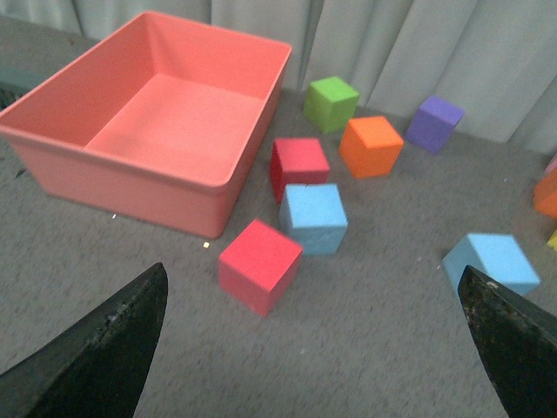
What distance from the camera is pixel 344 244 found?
426 millimetres

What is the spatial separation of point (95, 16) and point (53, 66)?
0.14 meters

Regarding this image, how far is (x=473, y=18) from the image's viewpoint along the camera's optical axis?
1.672 feet

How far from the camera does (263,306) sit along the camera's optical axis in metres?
0.33

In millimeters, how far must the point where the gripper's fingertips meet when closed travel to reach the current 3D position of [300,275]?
290

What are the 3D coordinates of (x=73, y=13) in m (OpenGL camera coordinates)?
(-0.387, 0.379, -0.650)

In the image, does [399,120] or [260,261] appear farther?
[399,120]

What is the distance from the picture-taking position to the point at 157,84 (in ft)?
1.94

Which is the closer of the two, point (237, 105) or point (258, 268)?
point (258, 268)

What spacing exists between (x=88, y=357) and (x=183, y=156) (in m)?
0.44

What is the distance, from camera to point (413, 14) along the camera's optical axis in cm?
50.1

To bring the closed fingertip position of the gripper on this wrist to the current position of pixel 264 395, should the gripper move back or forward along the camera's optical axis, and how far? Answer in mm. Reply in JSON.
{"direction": "forward", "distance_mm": 200}

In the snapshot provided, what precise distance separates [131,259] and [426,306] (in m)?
0.33

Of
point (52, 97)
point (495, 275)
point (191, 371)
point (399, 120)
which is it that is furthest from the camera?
point (399, 120)

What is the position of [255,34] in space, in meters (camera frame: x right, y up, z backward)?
(-0.039, 0.309, -0.594)

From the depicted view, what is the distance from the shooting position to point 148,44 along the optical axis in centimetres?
56.1

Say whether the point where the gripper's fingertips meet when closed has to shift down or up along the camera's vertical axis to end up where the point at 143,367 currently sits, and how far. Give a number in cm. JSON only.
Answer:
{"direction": "down", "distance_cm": 2.0}

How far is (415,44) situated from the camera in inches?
20.98

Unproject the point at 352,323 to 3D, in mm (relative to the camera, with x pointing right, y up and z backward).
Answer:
(76, -113, -358)

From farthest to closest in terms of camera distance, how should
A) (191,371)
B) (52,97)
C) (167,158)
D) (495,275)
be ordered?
(167,158) → (52,97) → (495,275) → (191,371)

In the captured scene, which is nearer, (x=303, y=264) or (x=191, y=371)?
(x=191, y=371)

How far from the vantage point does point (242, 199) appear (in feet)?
1.47

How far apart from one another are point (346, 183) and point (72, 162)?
0.34m

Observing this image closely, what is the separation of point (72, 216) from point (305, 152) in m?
0.28

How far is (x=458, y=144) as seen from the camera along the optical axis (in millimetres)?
605

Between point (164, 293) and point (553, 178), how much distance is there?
1.990 ft

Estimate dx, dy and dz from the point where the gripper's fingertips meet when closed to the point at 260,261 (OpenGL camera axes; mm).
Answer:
(-26, -25, -219)
